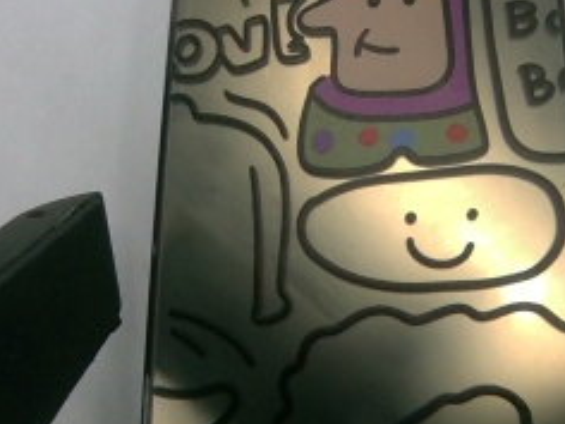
Depth check: is the point at (326, 406) in front of the point at (92, 77) from the camera's point of view?
(A) Yes
(B) No
-> (A) Yes
Calculate the distance from the phone case seen at (381, 247) to the point at (214, 317).
(A) 0.7 cm
(B) 3.2 cm
(C) 0.3 cm
(D) 1.5 cm
-> (B) 3.2 cm
For this image, determine the depth of the phone case seen at (381, 247).
(A) 17.6 cm
(B) 9.0 cm
(C) 12.6 cm
-> (B) 9.0 cm
What's the straight distance from the point at (377, 214) over to the point at (92, 77)?
(A) 11.7 cm
(B) 7.6 cm
(C) 5.0 cm
(D) 3.3 cm
-> (B) 7.6 cm
How far off is the point at (41, 379) from whoever took this picture?
(A) 4.3 cm
(B) 6.5 cm
-> (B) 6.5 cm
